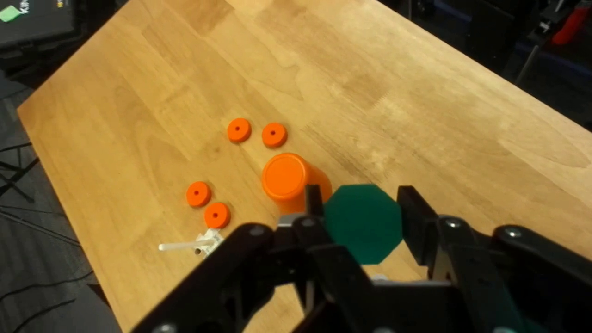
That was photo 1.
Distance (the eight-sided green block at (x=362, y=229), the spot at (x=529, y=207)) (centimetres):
31.2
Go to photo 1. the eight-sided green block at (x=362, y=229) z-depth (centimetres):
15.7
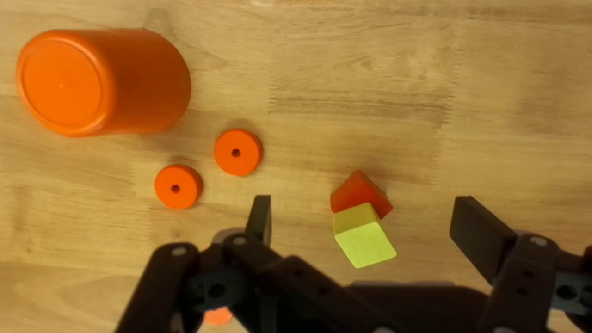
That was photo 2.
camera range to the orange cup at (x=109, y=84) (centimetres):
18.3
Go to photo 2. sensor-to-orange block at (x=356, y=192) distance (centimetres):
24.0
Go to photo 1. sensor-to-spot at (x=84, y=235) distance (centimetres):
54.3
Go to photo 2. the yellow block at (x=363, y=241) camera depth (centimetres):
21.4
